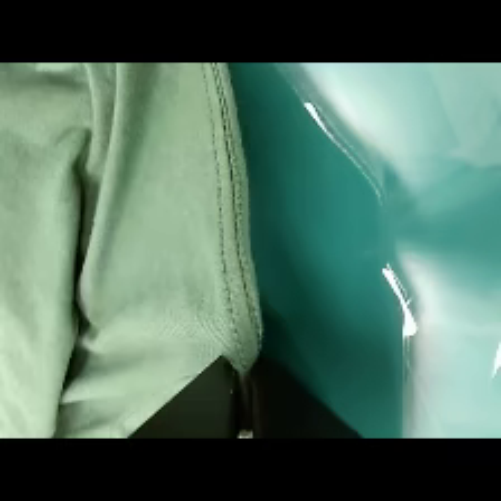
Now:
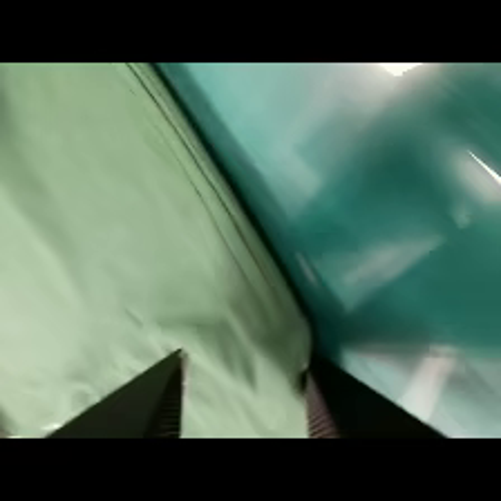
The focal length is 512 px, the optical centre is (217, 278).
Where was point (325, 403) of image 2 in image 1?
on the gripper
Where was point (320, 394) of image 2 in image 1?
on the gripper
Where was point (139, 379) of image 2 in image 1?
on the gripper
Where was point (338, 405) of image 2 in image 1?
on the gripper
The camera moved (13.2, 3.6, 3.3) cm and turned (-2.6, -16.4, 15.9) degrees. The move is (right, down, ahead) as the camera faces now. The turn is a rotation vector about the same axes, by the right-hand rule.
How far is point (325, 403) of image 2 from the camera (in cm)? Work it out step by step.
Same point in image 1: it moves with the camera, so can't triangulate
Depth by eye ≈ 15.8 cm
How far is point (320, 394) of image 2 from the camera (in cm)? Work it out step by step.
Same point in image 1: it moves with the camera, so can't triangulate
Depth by eye ≈ 16.4 cm
